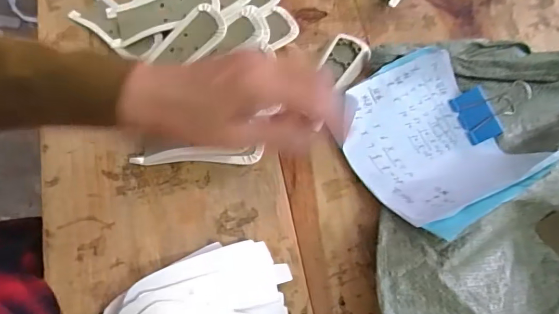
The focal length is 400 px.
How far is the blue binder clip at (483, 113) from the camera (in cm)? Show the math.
Opposite edges: (470, 88), (497, 138)
Physical size ≈ 5.4 cm
Apparent size = sqrt((497 - 470)^2 + (138 - 88)^2) = 57 px
Depth = focal length * physical size / apparent size = 400 * 5.4 / 57 = 37.9 cm
